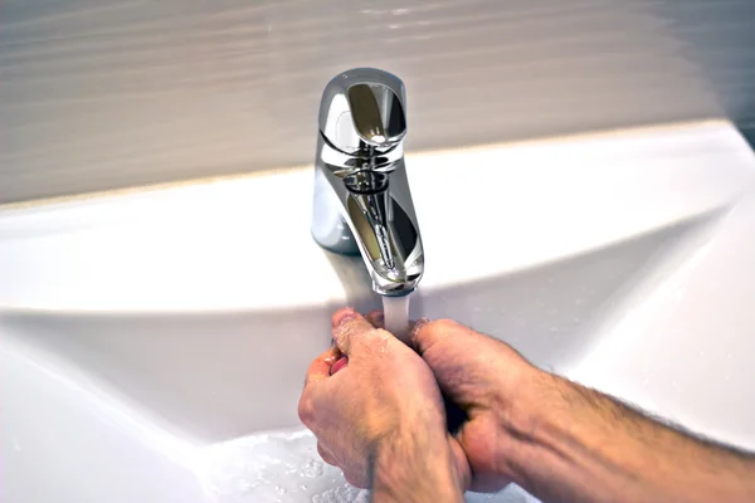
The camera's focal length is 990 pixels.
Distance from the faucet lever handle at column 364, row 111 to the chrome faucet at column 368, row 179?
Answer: 5.6cm
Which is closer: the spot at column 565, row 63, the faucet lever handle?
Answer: the faucet lever handle
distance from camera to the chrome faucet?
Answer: 63.4cm
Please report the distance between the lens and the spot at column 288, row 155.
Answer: 76.4cm
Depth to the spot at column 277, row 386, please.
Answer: 73.0cm
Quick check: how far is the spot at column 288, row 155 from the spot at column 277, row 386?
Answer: 17.8cm
